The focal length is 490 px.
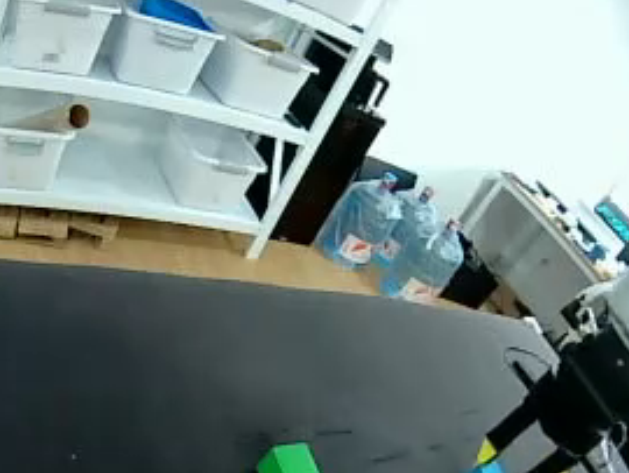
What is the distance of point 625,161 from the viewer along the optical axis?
320.2 cm

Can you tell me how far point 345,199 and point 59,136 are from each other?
1.261 m

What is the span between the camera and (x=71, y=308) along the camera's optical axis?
34.9 centimetres

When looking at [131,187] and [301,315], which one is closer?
[301,315]

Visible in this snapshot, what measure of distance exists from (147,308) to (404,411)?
0.269 metres

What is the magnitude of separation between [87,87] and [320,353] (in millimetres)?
1111

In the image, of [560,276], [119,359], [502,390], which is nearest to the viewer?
[119,359]

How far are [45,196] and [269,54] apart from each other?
81.2 centimetres

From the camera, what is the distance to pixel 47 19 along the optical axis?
108.0 centimetres

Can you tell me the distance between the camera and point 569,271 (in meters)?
3.018

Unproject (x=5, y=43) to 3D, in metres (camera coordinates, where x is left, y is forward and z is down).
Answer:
(0.849, 1.173, -0.638)

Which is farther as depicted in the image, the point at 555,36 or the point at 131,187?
the point at 555,36

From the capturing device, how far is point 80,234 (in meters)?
1.536

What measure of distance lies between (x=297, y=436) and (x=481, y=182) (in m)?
2.760

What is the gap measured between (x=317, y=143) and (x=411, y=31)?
2.939 feet

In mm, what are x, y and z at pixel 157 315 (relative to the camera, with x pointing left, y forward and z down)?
(132, 394, 65)

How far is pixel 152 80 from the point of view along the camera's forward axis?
4.387 feet

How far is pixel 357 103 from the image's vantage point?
1.905 m

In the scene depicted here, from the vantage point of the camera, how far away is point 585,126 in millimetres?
2886

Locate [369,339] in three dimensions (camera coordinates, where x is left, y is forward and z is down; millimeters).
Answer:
(-62, 536, 112)

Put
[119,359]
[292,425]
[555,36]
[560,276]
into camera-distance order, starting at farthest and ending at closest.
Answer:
[560,276], [555,36], [292,425], [119,359]

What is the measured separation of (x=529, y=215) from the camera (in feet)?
10.349

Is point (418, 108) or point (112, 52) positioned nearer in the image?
point (112, 52)
